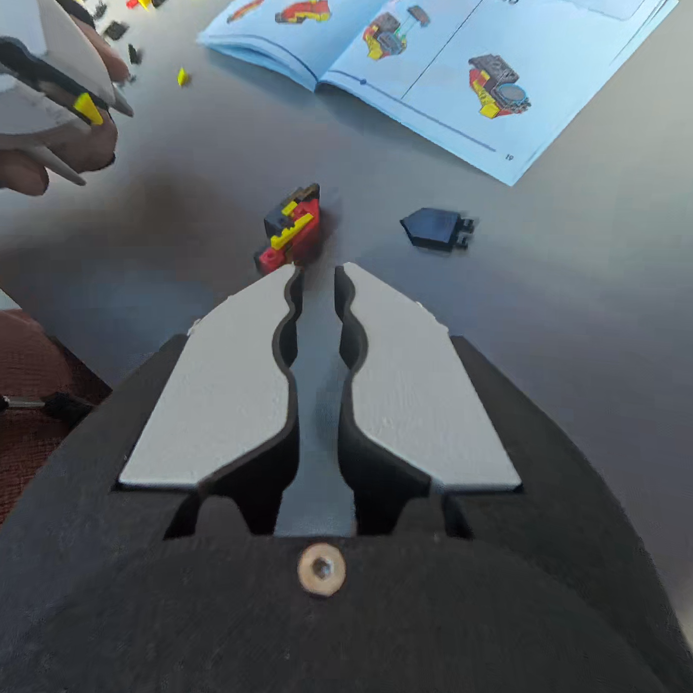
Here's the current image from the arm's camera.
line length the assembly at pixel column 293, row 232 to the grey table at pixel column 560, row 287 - 106 mm
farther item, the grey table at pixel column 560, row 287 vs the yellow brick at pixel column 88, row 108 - The grey table
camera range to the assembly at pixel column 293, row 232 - 165 mm
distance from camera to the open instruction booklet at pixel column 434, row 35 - 172 mm
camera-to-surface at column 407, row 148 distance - 179 mm
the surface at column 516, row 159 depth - 159 mm
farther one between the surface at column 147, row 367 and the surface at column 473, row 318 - The surface at column 473, row 318
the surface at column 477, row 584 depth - 54 mm
